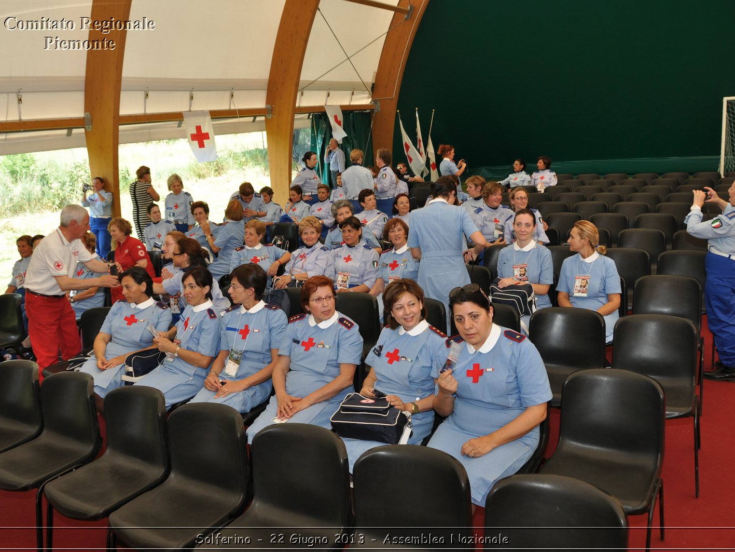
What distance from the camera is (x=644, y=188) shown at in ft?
30.7

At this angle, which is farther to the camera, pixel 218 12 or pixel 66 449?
pixel 218 12

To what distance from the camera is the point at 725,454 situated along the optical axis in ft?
11.9

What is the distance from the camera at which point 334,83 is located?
13.9 metres

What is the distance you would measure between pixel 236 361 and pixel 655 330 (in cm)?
250

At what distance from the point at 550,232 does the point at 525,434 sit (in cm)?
401

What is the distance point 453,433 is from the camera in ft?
9.97

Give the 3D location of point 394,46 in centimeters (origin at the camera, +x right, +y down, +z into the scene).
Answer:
(67, -562, 1510)

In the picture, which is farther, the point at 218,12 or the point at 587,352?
the point at 218,12

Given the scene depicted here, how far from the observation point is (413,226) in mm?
4874

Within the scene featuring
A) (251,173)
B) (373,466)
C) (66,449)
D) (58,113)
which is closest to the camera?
(373,466)

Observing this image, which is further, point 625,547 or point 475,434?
point 475,434

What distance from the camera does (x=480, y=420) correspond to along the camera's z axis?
2.98 metres

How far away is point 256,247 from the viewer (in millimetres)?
5929

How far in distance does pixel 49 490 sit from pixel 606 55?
13531 mm

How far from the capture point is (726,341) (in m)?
4.58

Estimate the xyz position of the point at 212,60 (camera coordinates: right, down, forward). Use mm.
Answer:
(-2688, -3740, 10633)

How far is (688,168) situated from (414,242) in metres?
10.8

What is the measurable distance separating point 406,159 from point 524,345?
13.6 metres

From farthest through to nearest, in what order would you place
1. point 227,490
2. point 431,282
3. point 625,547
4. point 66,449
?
point 431,282 > point 66,449 > point 227,490 > point 625,547

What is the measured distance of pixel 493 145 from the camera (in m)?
15.5

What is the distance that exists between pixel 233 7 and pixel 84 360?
25.8 feet

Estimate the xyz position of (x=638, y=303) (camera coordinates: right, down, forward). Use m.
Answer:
(1.94, 0.19, 4.45)
